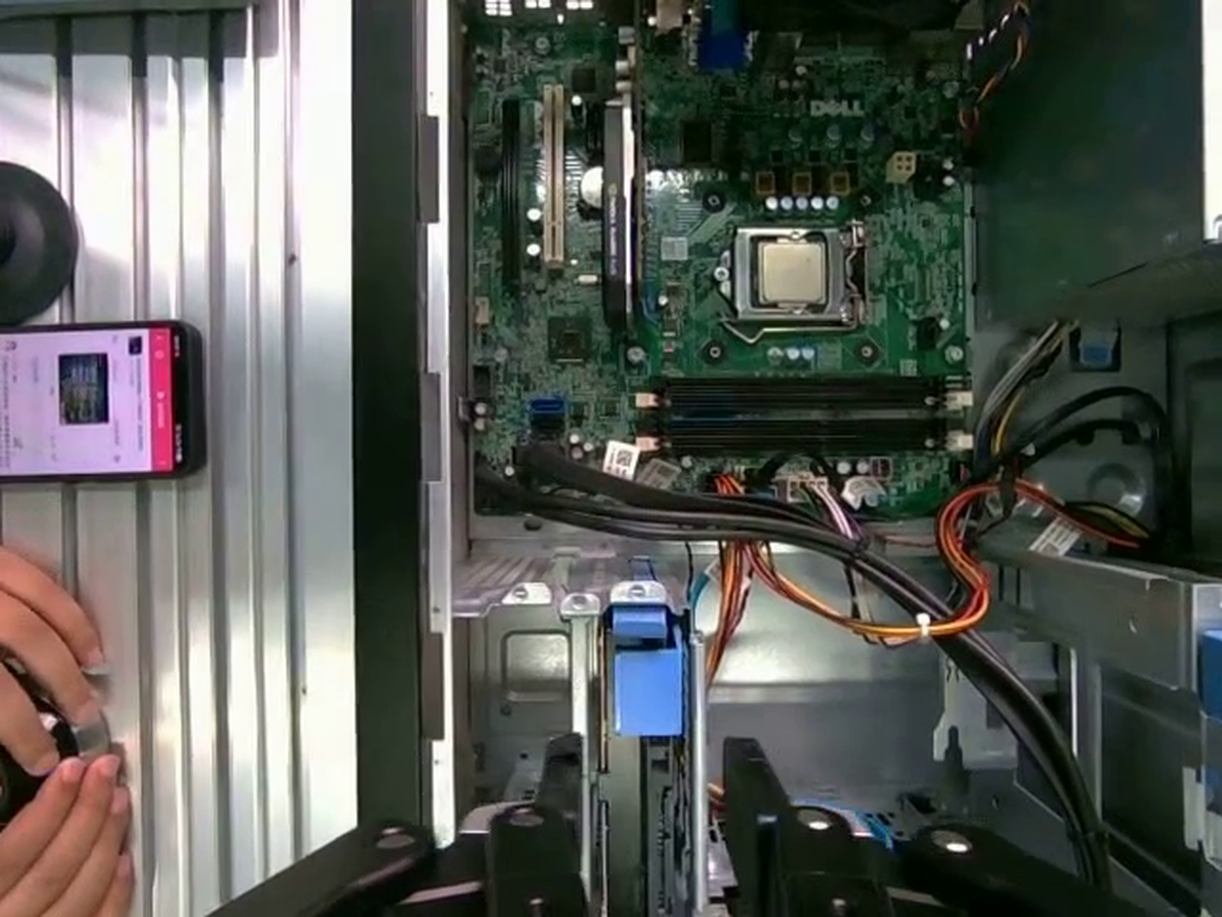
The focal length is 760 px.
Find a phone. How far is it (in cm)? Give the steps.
Pixel: (96, 398)
Endpoints: (99, 325), (103, 477)
Apparent size = sqrt((103 - 99)^2 + (477 - 325)^2) = 152 px
True size: about 7.7 cm
Distance = focal length * true size / apparent size = 760 * 7.7 / 152 = 38.5 cm
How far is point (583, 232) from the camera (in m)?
0.37
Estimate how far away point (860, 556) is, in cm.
30.9
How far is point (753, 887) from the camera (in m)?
0.11
